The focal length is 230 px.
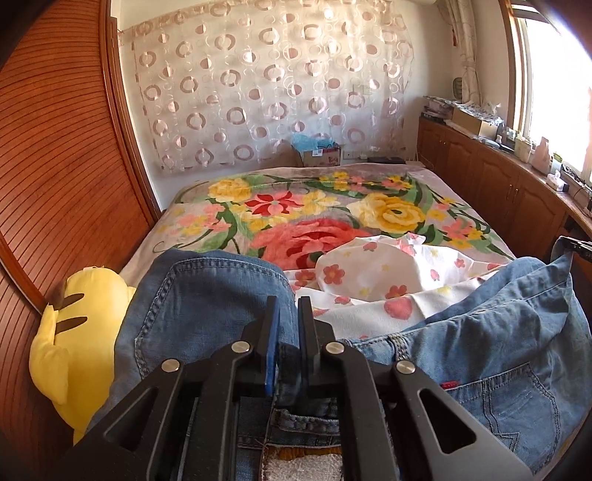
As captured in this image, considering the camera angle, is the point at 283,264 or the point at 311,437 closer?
the point at 311,437

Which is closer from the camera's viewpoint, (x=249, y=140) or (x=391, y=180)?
(x=391, y=180)

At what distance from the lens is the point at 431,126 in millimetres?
1447

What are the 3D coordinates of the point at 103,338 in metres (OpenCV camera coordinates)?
(-0.351, 0.167, 0.298)

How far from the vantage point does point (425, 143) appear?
1598mm

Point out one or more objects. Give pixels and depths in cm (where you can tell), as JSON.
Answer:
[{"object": "crumpled white flowered cloth", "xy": [389, 274], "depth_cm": 48.2}, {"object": "floral blanket", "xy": [333, 215], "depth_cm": 85.2}, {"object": "yellow plush toy", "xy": [74, 329]}, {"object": "jeans", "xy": [518, 333]}]

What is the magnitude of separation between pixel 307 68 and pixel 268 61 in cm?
28.8

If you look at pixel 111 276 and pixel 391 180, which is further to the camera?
pixel 391 180

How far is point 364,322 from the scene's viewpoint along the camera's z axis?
216 mm

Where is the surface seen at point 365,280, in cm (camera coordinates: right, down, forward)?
(17.0, 7.1, 49.9)

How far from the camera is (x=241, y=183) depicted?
1072 mm

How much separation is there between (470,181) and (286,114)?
1454 millimetres

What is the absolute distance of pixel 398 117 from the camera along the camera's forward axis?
1.531m

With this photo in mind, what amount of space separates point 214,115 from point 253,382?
6.071 ft

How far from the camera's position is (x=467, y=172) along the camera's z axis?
1.204 m

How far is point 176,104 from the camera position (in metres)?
1.357

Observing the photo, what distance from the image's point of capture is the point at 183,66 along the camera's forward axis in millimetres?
1161

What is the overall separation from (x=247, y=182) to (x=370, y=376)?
43.23 inches
